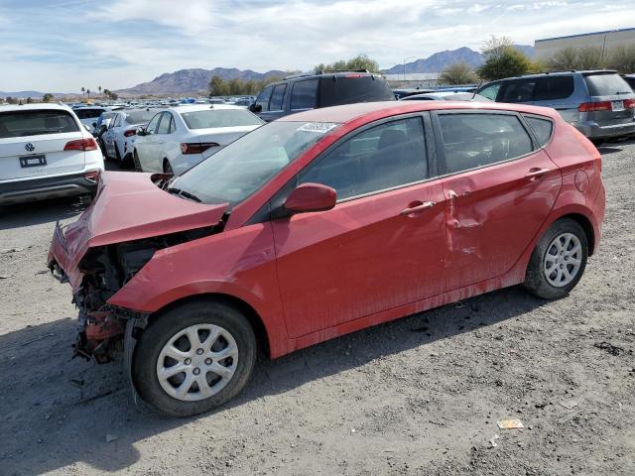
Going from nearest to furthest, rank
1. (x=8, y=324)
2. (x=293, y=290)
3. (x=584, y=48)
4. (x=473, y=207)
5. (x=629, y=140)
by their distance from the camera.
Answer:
(x=293, y=290)
(x=473, y=207)
(x=8, y=324)
(x=629, y=140)
(x=584, y=48)

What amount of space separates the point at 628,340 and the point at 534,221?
3.49 ft

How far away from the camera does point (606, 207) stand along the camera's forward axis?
7.21m

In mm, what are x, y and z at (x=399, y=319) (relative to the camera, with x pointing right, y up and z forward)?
(660, -660, 4258)

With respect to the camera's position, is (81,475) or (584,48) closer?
(81,475)

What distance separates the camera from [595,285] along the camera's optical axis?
471cm

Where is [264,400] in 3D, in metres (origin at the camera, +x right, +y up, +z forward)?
(-0.33, -1.01, 3.28)

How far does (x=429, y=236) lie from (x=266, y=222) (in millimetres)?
1165

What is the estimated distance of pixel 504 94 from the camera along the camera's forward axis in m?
13.3

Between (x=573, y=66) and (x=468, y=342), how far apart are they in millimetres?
48347

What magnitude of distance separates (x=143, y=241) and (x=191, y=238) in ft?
1.23

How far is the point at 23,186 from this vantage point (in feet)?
26.8

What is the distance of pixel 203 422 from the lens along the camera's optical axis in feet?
10.2

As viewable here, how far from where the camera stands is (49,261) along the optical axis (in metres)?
3.95

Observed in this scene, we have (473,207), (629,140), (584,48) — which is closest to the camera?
(473,207)

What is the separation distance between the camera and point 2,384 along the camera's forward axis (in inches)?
140

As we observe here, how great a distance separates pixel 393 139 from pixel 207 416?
219cm

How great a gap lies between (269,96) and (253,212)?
379 inches

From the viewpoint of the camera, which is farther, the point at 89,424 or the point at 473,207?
the point at 473,207

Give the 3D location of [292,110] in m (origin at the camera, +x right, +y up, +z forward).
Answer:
(-0.53, 2.66, 11.02)

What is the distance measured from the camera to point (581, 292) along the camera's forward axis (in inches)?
181

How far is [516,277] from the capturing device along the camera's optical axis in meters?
4.21
